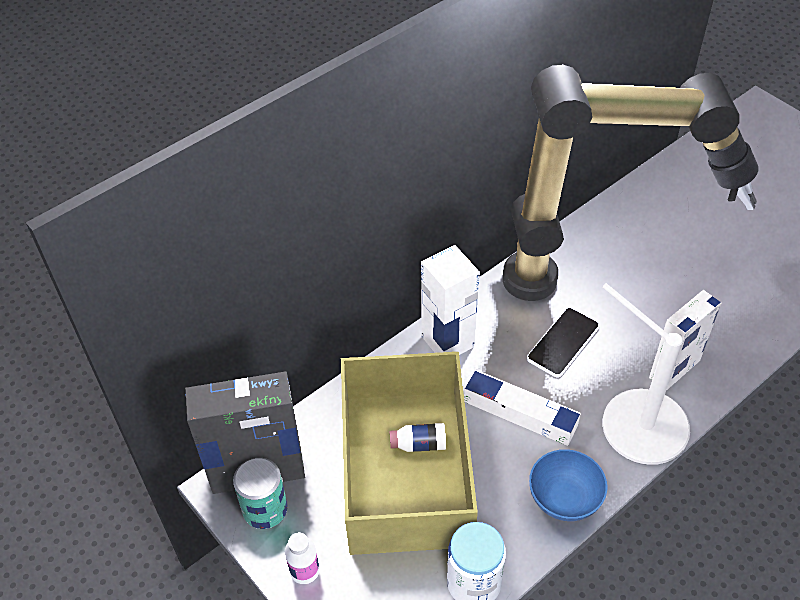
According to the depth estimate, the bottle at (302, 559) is 1.50 metres from the camera.
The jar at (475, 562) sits 1.43 metres from the camera.
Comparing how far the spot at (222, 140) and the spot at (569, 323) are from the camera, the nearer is the spot at (222, 140).
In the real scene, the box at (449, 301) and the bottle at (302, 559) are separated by 0.49 metres, point to point.
